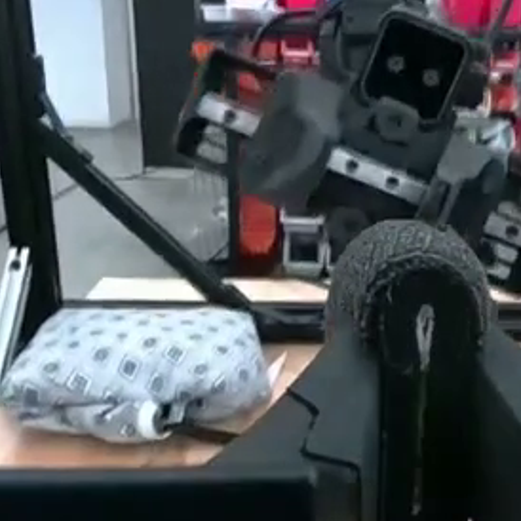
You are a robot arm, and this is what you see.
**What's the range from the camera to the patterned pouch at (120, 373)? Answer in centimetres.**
Depth: 49.6 centimetres.

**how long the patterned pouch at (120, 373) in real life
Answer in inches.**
I'd say 8.6 inches.

